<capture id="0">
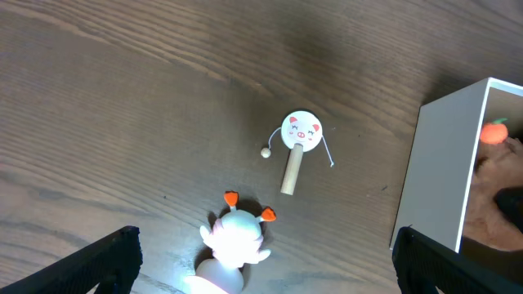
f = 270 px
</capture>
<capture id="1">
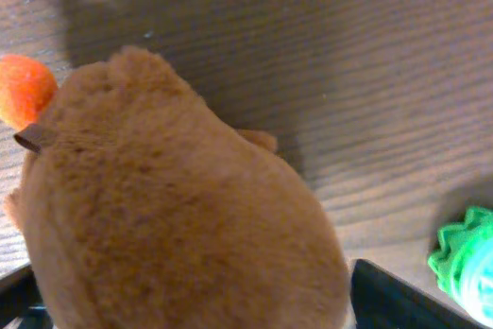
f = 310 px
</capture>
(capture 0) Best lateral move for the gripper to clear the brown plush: left.
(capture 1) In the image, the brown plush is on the left.
